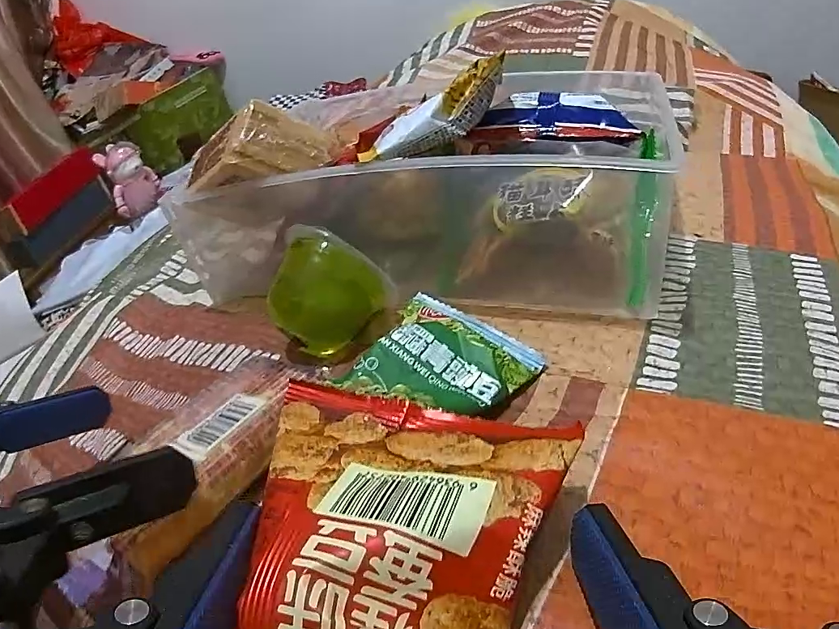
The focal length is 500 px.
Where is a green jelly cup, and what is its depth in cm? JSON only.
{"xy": [323, 300], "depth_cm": 20.1}
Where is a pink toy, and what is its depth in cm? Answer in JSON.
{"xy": [129, 175], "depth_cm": 94.2}
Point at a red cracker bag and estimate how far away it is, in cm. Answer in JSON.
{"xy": [400, 596], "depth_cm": 9.1}
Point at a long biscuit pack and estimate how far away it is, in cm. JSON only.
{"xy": [226, 438], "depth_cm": 15.3}
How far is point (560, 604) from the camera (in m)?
0.108
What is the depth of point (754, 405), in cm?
14.5
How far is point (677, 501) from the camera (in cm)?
12.6
